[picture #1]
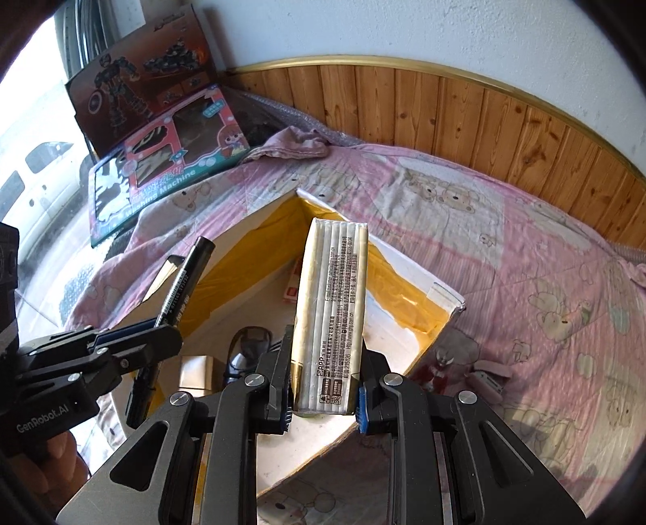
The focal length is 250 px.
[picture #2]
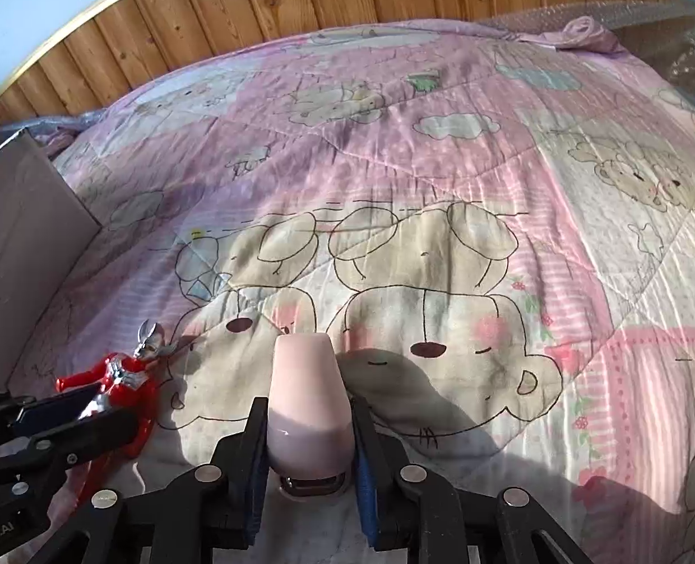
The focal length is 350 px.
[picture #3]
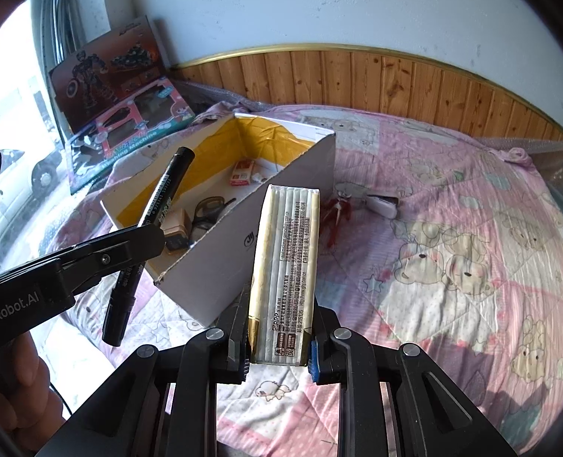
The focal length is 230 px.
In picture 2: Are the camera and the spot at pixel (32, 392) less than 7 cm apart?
No
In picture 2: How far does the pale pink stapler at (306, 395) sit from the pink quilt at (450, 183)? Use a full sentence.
The distance from the pink quilt at (450, 183) to the pale pink stapler at (306, 395) is 15.7 cm.
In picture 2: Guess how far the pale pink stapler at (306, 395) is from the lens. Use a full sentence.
Seen from the camera, the pale pink stapler at (306, 395) lies at a depth of 9.2 cm.
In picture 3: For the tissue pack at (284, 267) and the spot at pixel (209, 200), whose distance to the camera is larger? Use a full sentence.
In terms of distance to the camera, between the tissue pack at (284, 267) and the spot at pixel (209, 200) the larger belongs to the spot at pixel (209, 200).
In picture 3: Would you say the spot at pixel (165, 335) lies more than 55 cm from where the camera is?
No
